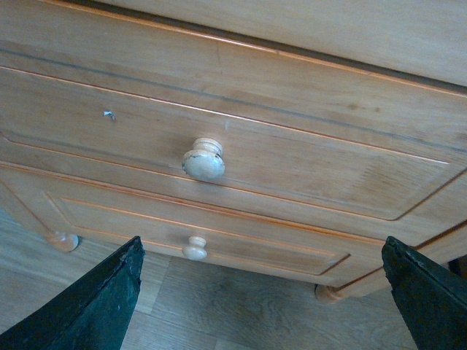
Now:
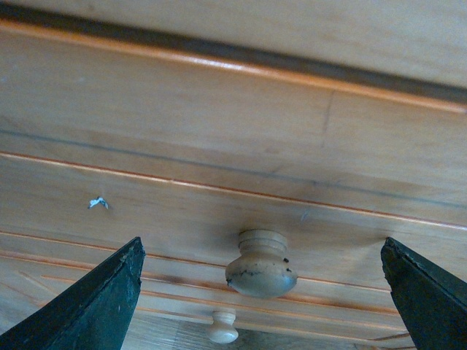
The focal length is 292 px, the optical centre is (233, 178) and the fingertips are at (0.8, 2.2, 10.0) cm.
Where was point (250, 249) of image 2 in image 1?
[198, 147]
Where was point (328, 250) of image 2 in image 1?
[247, 156]
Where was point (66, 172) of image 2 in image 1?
[92, 92]
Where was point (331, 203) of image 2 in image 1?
[239, 115]
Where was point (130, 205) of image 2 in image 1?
[127, 118]
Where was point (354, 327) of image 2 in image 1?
[296, 252]
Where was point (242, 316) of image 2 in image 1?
[211, 241]
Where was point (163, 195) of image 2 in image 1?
[146, 109]
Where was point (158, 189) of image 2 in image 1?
[143, 104]
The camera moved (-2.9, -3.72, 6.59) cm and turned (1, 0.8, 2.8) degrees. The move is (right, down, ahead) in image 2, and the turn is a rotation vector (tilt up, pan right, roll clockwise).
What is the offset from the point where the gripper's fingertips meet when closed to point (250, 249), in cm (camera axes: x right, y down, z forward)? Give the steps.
Same point in image 1: (198, 147)
Lens distortion: small
Corrected for the turn = (198, 147) rotated by (-1, -0.8, -2.8) degrees = (193, 154)
Shift in y = 154 - 249 = -95 px
Pixels from centre = 154 - 178 = -24 px
Depth = (focal length · move down - pixels from centre · move ahead) / shift = (292 · (-3.72) - (-24) · 6.59) / (-95) = (-1086.24 - (-158.16)) / (-95) = -928.08 / (-95) = 9.8 cm
Right of the camera = (x - centre x) · depth / focal length = (250 - 233) · 9.8 / 292 = 0.6 cm
Down from the camera = (y - centre y) · depth / focal length = (249 - 178) · 9.8 / 292 = 2.4 cm
Offset = (right, down, depth) - fingertips = (0.6, 2.4, 9.8) - (0.8, 2.2, 10.0) = (-0.2, 0.2, -0.2) cm
Between the fingers? yes
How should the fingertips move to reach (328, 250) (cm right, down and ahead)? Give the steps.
Same point in image 1: (247, 156)
Lens distortion: small
Corrected for the turn = (247, 156) rotated by (-1, -0.8, -2.8) degrees = (242, 161)
Shift in y = 161 - 250 = -89 px
Pixels from centre = 161 - 178 = -17 px
Depth = (focal length · move down - pixels from centre · move ahead) / shift = (292 · (-3.72) - (-17) · 6.59) / (-89) = (-1086.24 - (-112.03)) / (-89) = -974.21 / (-89) = 10.9 cm
Right of the camera = (x - centre x) · depth / focal length = (328 - 233) · 10.9 / 292 = 3.5 cm
Down from the camera = (y - centre y) · depth / focal length = (250 - 178) · 10.9 / 292 = 2.7 cm
Offset = (right, down, depth) - fingertips = (3.5, 2.7, 10.9) - (0.8, 2.2, 10.0) = (2.7, 0.5, 0.9) cm
Between the fingers? maybe
